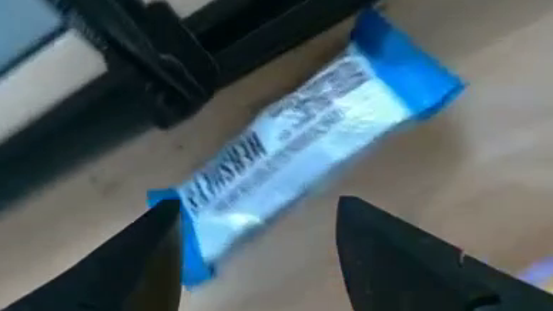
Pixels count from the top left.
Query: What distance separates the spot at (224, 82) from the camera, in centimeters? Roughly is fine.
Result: 13 cm
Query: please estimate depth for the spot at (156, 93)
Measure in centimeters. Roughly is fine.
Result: 12 cm
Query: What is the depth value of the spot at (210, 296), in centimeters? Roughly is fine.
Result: 16 cm
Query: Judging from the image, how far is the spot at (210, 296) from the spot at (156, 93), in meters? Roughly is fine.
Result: 0.08 m
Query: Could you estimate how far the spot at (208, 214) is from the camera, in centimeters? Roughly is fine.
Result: 13 cm
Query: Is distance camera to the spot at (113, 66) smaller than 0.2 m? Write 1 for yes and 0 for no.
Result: 1
